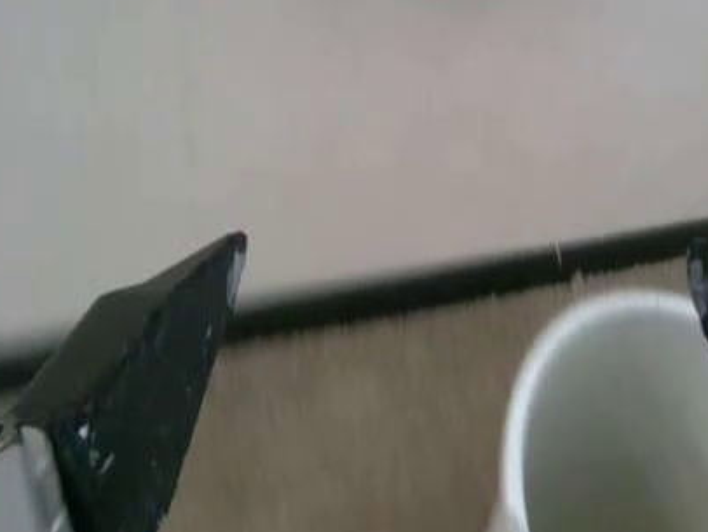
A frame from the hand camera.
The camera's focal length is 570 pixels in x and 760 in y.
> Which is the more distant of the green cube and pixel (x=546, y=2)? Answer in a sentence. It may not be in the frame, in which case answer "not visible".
not visible
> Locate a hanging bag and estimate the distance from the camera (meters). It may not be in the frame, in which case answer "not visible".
not visible
